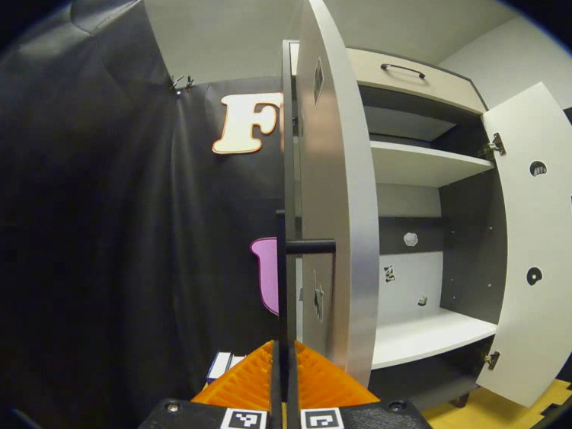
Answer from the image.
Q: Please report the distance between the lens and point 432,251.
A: 65.1cm
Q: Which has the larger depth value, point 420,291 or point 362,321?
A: point 420,291
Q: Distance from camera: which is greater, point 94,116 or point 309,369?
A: point 94,116
